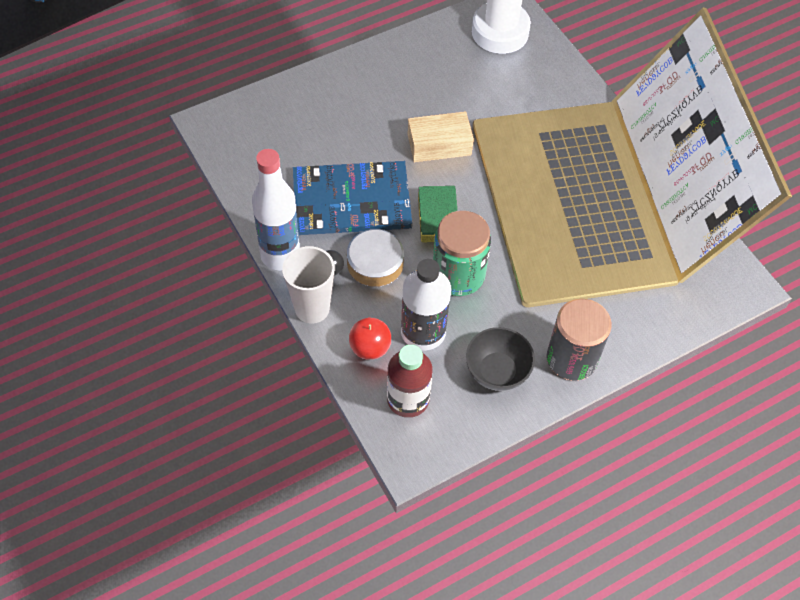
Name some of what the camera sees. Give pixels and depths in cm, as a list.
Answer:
- bottle [409, 382]: 142.9 cm

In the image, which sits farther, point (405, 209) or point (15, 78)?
point (15, 78)

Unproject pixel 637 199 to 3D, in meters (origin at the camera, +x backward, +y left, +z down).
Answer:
(-1.697, -0.370, -0.157)

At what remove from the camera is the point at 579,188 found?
1706 millimetres

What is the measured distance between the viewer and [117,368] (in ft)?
8.504

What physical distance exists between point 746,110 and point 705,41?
150 millimetres

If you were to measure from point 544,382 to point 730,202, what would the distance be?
37.0cm

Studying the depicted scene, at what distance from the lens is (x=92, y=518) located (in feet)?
7.873

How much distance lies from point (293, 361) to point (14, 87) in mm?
1184

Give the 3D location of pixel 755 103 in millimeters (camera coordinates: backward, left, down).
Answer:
(-3067, -1001, -554)

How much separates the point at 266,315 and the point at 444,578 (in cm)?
77.7

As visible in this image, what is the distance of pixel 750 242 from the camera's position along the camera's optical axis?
2821mm

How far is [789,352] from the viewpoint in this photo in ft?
8.709

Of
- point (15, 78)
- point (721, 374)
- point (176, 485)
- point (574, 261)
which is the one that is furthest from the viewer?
point (15, 78)

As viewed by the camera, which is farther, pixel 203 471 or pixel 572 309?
pixel 203 471

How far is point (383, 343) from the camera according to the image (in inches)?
59.81

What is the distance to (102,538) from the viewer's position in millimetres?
2377

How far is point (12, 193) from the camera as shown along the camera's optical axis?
2850mm
